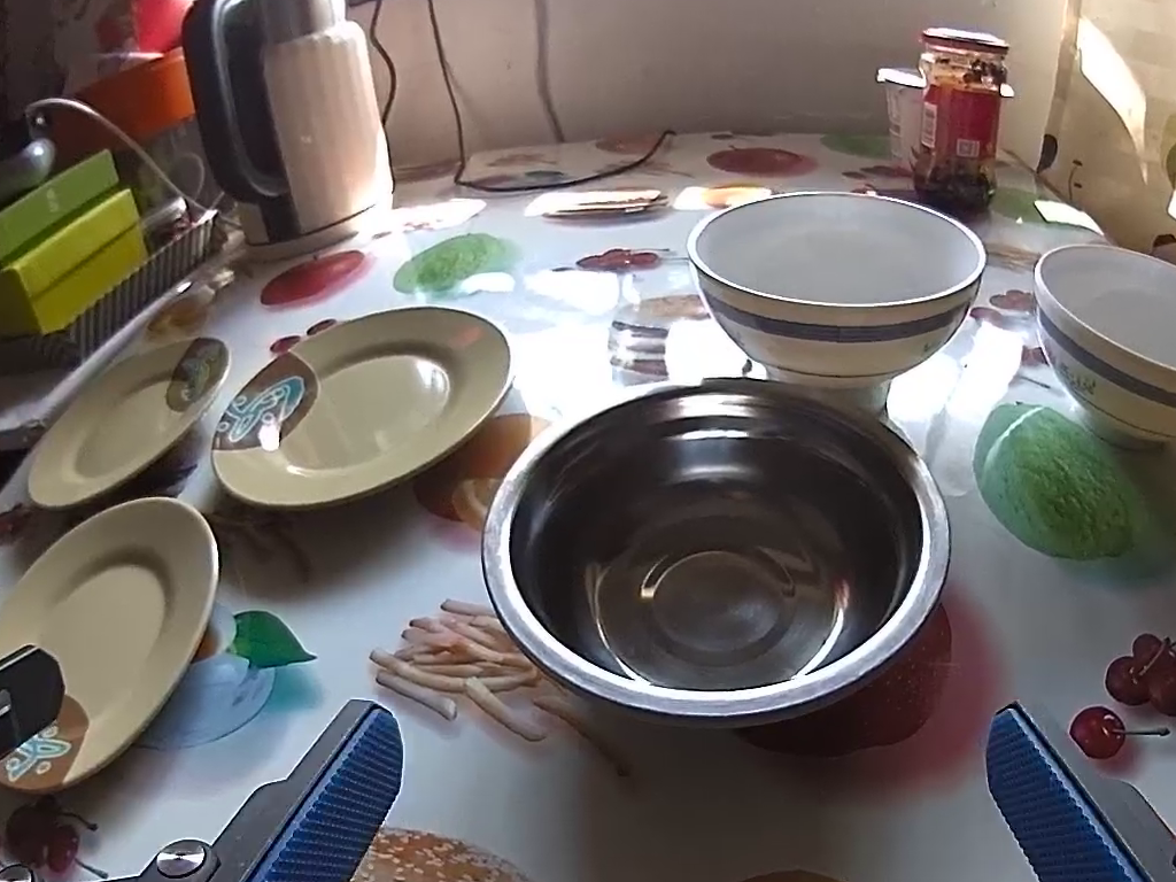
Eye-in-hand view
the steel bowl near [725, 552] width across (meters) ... 0.126
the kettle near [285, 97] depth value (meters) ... 0.405
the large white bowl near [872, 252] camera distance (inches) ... 11.0
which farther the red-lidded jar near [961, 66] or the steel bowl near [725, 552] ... red-lidded jar
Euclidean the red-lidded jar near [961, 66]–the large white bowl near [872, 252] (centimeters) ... 25.6
